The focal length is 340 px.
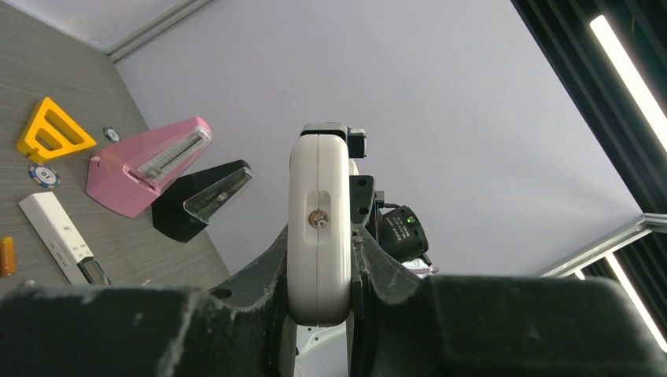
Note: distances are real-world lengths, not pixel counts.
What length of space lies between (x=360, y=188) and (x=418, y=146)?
23.63 inches

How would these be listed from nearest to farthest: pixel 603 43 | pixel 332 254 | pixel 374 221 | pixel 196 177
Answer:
pixel 332 254
pixel 374 221
pixel 196 177
pixel 603 43

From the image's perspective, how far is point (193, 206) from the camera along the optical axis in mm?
661

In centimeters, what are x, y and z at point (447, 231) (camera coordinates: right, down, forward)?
(28.0, 10.2, 82.9)

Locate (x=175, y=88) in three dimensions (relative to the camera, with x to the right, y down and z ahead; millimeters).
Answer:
(-406, -261, 871)

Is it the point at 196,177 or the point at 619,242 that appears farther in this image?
the point at 619,242

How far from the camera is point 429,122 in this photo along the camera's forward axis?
83.4cm

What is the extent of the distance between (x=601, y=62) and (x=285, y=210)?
2259 mm

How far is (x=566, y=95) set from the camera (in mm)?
814

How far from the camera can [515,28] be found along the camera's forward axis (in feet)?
2.700

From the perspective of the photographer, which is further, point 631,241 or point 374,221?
point 631,241

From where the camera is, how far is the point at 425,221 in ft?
2.726

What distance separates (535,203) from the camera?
2.678 feet

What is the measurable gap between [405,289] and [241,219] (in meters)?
0.821

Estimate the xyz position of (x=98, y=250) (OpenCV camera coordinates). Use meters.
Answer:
(-0.339, 0.089, 0.487)

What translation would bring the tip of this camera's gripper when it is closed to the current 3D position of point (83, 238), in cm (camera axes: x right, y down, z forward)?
(-34.9, 5.1, 32.6)

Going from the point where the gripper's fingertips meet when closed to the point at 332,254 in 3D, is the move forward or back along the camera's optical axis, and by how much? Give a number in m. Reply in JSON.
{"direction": "back", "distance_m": 0.054}

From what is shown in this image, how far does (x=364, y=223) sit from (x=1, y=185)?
45.1 cm

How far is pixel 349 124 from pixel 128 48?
0.598 meters

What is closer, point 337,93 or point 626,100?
point 337,93

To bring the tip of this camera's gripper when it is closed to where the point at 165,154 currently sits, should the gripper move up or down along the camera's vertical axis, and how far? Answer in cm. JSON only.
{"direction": "up", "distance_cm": 7.6}

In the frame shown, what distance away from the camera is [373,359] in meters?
0.073

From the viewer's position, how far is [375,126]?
84.2 cm

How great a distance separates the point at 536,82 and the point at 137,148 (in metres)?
0.878

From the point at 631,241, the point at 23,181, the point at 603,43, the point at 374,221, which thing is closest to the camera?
the point at 374,221

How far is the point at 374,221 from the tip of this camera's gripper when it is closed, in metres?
0.137

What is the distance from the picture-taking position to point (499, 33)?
0.825 metres
